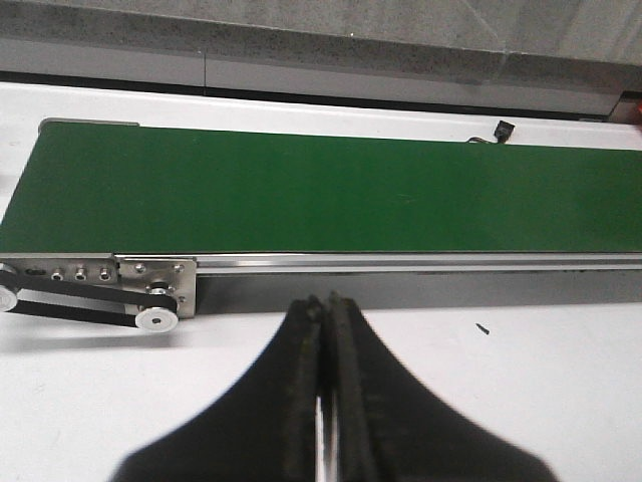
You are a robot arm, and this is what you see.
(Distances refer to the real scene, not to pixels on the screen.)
Point (411, 299) and point (376, 270) are 7 cm apart.
The scene depth at point (411, 299) is 43 cm.
Seen from the camera, of point (376, 270) and point (626, 55) the further one is point (626, 55).
Between point (23, 16) and point (268, 375), the more distant from the lens is point (23, 16).
Of point (116, 222) and point (296, 166), the one farther from the camera is point (296, 166).
Between point (296, 166) and point (626, 55), the distance is 55 cm.
